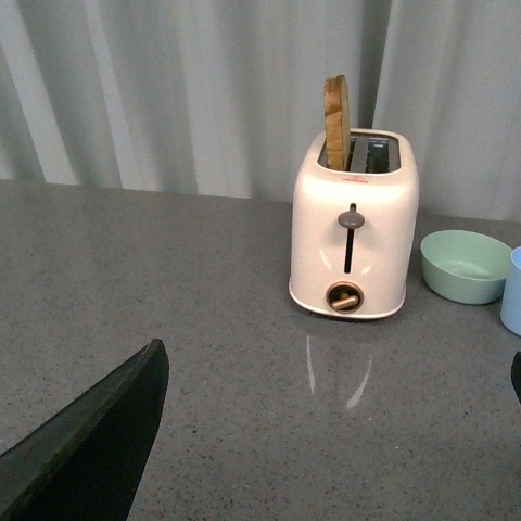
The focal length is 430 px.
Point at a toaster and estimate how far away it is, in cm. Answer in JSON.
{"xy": [355, 216], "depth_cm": 39.1}
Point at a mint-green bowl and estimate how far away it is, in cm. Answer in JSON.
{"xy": [466, 265], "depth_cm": 58.8}
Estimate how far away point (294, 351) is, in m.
0.45
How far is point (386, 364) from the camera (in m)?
0.43
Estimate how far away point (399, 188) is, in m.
0.41
